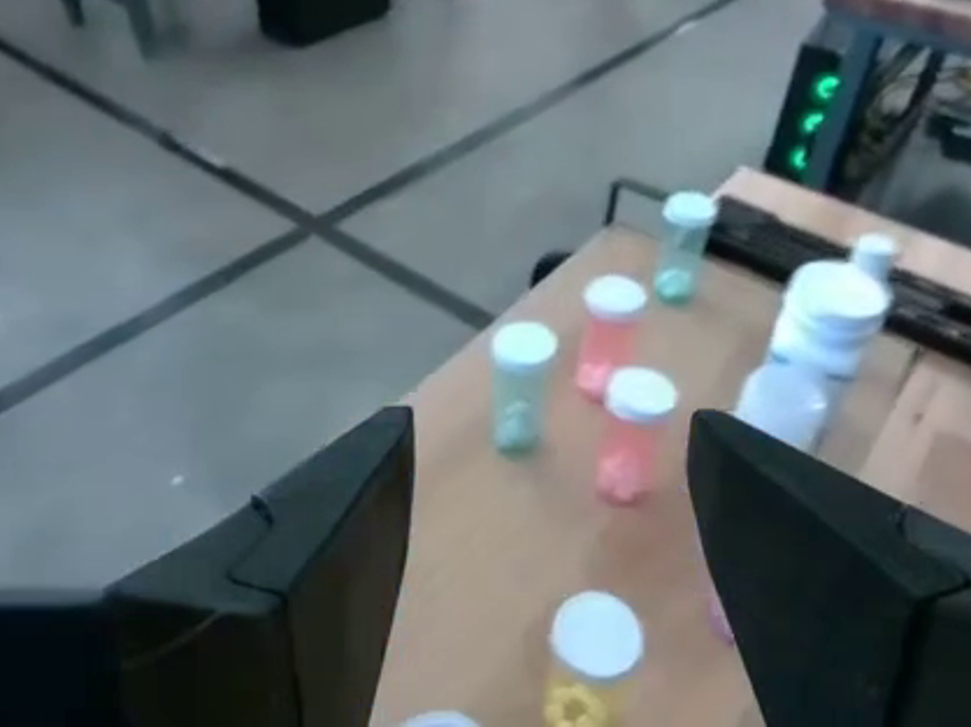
> Taking the top-left corner as the origin, which would have the minimum y pixel coordinate, the white cap at 598,630 or the pink bottle at 614,293?
the pink bottle
> A curtain is raised over the photo from its bottom edge. Which of the white cap at 598,630 or the pink bottle at 614,293 gets covered first?
the white cap
